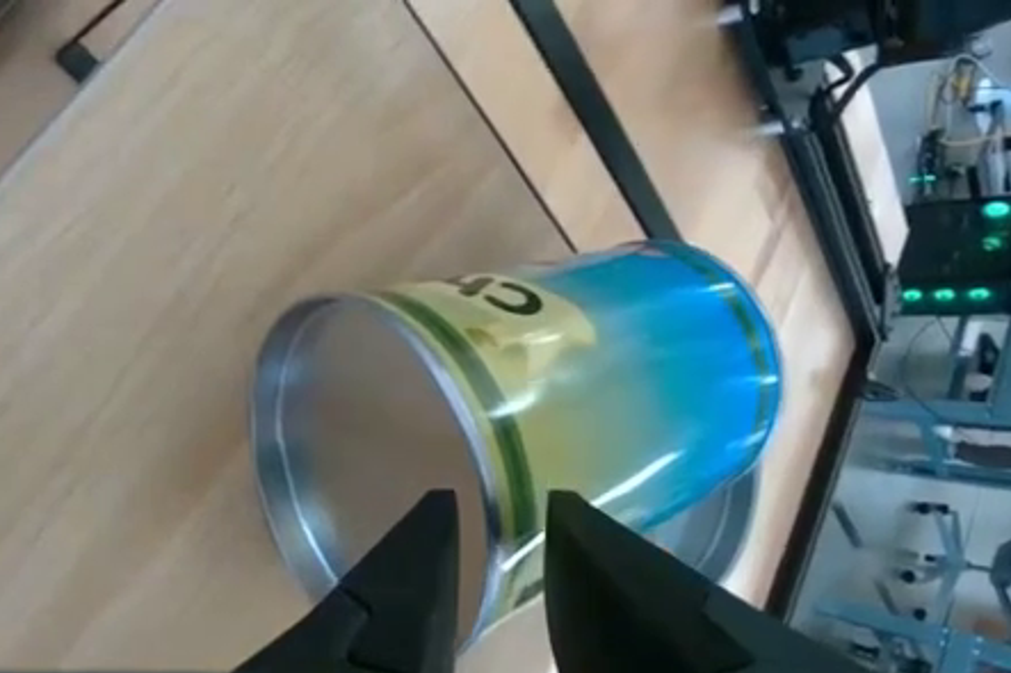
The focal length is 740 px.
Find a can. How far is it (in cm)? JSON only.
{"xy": [578, 375], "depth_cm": 12.7}
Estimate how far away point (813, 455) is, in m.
0.745
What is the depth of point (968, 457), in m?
3.603
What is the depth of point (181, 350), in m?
0.141
